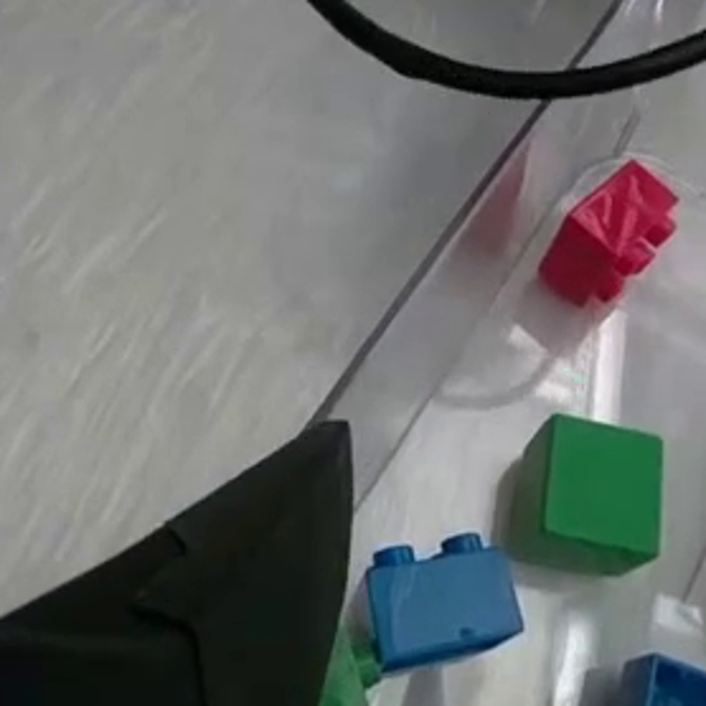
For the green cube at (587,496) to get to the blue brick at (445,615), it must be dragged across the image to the left.
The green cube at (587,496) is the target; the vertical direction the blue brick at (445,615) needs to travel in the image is up.
